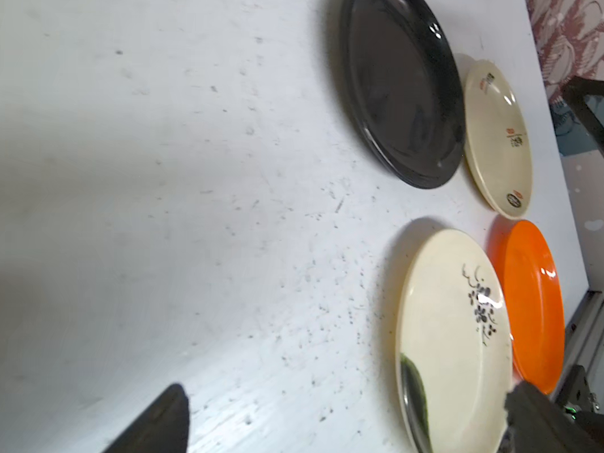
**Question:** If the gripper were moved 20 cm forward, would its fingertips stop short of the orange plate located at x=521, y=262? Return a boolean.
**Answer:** true

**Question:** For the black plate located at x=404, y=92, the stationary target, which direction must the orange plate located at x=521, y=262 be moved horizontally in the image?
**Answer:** left

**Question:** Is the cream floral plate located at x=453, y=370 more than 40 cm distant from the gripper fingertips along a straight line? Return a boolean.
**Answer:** false

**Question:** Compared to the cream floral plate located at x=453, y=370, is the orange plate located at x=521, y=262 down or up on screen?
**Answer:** up

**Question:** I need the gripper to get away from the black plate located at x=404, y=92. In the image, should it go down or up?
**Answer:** down

